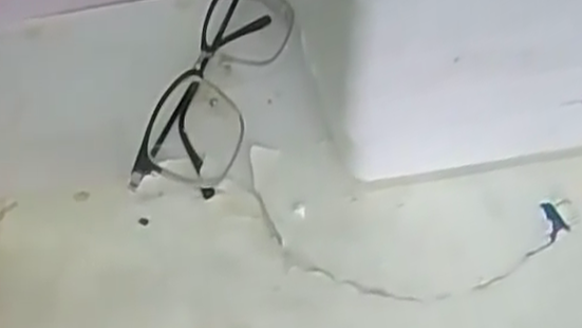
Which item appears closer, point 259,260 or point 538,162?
point 259,260

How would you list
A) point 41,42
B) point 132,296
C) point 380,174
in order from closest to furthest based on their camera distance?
point 132,296 < point 380,174 < point 41,42

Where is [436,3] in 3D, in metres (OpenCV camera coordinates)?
(0.048, -0.053, 0.286)

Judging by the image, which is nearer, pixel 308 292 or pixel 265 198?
pixel 308 292

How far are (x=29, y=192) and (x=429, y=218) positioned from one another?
181mm

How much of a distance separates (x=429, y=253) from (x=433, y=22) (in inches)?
3.88

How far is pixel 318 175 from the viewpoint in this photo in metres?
0.376

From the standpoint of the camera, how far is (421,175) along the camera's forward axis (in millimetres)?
365

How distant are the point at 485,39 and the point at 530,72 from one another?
3.0cm

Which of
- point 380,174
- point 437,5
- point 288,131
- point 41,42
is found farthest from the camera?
point 41,42

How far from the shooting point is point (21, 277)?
33.0cm

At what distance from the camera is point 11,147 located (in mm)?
393

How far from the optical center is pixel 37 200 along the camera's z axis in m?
0.368

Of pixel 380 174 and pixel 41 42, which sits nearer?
pixel 380 174

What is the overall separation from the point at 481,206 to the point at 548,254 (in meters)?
0.034

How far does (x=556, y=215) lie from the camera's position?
0.357m

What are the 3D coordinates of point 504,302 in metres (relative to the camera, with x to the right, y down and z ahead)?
(0.083, 0.054, 0.329)

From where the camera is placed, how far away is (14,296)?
32.3 cm

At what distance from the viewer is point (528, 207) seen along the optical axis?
1.182ft

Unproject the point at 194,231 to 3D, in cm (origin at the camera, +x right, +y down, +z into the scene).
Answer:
(-4.2, 2.9, 35.2)

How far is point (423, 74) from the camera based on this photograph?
315 millimetres

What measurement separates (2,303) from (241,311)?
0.320ft

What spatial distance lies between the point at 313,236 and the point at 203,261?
0.049m
